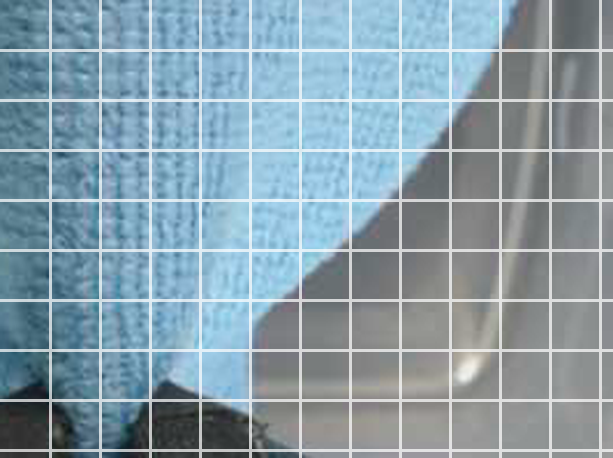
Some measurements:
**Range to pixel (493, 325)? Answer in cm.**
28.7

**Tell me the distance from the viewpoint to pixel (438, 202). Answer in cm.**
28.4

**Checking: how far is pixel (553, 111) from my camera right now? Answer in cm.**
27.7

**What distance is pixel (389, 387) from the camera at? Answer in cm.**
28.9

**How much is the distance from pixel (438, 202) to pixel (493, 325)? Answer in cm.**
2.6

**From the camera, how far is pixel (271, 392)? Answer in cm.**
28.7

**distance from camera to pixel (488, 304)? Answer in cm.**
28.7

